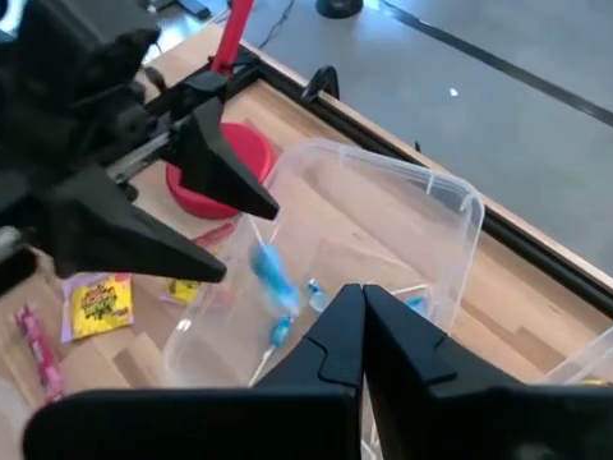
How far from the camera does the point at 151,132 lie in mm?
250

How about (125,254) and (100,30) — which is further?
(125,254)

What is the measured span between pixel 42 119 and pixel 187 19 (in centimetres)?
241.7

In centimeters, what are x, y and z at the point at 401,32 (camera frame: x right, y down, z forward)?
(48.3, -99.5, 206.6)

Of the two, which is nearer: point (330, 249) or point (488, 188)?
point (330, 249)

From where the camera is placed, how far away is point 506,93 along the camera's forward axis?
70.11 inches

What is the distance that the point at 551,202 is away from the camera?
148.5 cm

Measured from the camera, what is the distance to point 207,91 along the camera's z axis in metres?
0.262

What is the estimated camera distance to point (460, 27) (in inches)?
80.26

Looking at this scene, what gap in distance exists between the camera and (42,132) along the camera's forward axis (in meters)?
0.209

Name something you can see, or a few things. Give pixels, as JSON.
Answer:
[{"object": "blue twist-wrapped candy", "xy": [272, 277]}]

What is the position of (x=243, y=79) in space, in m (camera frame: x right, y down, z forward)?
(-0.098, -0.236, 0.659)

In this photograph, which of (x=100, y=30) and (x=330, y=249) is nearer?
(x=100, y=30)

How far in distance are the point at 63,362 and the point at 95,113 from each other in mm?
371

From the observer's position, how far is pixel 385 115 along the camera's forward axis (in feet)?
5.866

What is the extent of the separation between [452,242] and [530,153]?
136.2 centimetres

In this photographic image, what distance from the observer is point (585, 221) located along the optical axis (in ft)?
4.692
